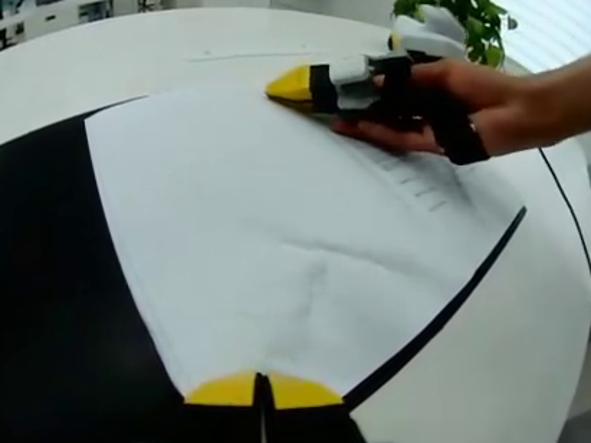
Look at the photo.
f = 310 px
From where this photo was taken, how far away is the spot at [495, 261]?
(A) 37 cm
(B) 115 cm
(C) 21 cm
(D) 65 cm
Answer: C
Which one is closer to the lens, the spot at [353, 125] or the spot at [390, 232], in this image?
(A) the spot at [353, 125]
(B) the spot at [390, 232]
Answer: B
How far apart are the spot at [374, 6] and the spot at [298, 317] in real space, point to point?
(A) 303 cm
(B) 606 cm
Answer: A
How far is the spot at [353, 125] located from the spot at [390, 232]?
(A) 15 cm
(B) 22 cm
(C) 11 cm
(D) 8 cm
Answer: C
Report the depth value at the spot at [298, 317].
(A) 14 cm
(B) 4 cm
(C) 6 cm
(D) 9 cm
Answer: A
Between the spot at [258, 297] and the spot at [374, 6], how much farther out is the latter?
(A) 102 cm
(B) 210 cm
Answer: B
